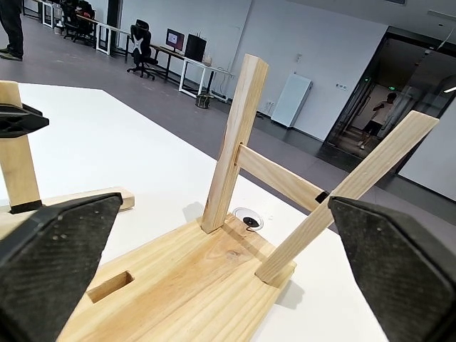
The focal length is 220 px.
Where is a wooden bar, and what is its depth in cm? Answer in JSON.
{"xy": [300, 190], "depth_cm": 22.8}
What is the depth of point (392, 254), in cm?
6.1
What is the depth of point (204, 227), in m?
0.290
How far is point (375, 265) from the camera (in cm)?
6.8
